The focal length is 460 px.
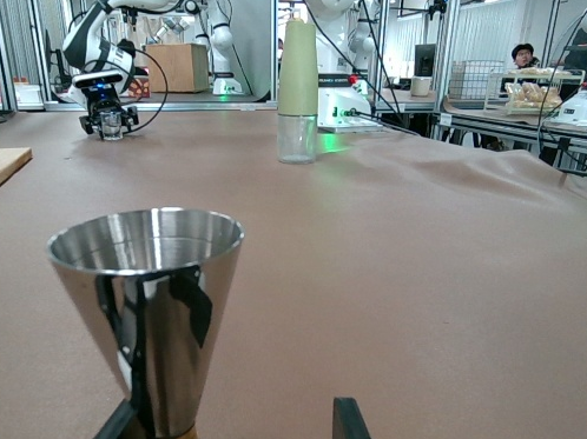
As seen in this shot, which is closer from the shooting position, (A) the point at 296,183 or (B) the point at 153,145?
(A) the point at 296,183

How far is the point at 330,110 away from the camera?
1.272 metres

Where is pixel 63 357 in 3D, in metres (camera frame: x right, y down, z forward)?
(-0.132, 0.079, 0.250)

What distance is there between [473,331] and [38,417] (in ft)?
0.832

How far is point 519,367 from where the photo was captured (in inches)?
10.17

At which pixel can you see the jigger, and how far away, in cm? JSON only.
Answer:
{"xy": [147, 297], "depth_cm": 9.8}

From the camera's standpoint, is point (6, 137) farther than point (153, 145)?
Yes

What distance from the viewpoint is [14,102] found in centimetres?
169.0

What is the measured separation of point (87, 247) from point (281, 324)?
190 millimetres

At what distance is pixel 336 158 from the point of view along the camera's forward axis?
2.911ft

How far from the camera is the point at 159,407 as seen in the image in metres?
0.119

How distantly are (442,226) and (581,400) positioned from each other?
28.1 cm

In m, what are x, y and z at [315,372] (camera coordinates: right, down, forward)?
(0.012, 0.084, 0.247)

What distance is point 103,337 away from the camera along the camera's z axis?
0.105 m

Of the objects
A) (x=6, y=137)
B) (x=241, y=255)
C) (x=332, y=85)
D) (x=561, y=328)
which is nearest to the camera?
(x=561, y=328)

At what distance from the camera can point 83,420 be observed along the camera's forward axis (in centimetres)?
20.3

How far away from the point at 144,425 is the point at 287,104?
28.68 inches

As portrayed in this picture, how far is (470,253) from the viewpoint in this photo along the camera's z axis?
0.426 m
